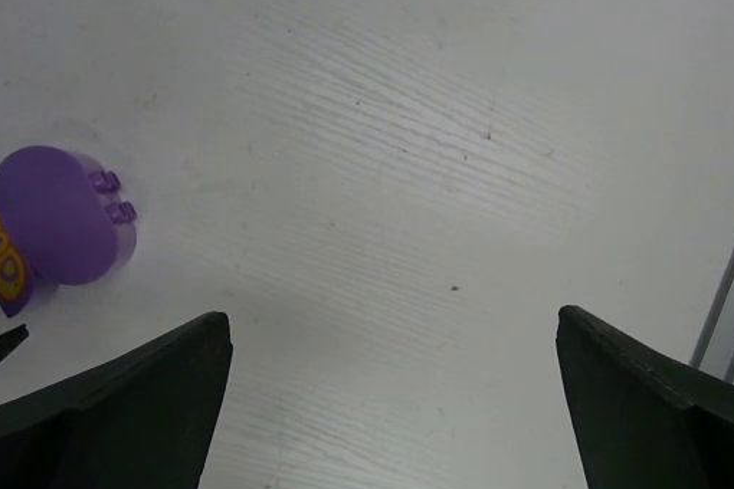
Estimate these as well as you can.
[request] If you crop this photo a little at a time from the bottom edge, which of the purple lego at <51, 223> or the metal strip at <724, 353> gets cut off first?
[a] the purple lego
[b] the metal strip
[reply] [b]
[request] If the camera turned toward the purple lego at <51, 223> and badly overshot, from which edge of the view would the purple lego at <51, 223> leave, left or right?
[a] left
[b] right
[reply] [b]
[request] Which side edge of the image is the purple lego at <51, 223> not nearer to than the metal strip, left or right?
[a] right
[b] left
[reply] [a]
